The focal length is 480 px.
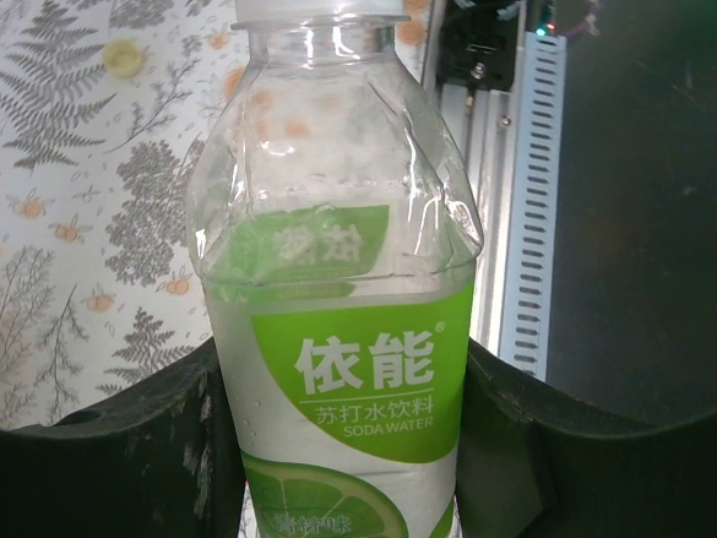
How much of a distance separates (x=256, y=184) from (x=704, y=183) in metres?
0.494

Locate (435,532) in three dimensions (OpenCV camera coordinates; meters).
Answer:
(0.018, 0.061, 0.112)

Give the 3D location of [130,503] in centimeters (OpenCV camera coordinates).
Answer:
(-3.0, 3.1, 6.1)

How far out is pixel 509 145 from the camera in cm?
42.8

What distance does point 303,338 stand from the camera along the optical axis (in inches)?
3.42

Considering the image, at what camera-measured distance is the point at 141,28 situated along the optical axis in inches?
16.10

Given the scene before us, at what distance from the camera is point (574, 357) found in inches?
15.51

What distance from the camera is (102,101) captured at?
1.283 feet

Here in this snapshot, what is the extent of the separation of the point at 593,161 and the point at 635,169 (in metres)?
0.040

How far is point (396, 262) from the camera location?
8.5 cm

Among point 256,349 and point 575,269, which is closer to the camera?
point 256,349

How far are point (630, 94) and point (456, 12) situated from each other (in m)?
0.182

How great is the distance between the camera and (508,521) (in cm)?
7.8

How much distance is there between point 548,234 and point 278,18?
0.374m

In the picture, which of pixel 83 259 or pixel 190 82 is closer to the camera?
pixel 83 259

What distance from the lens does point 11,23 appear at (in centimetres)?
39.6

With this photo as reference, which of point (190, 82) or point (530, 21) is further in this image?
point (530, 21)
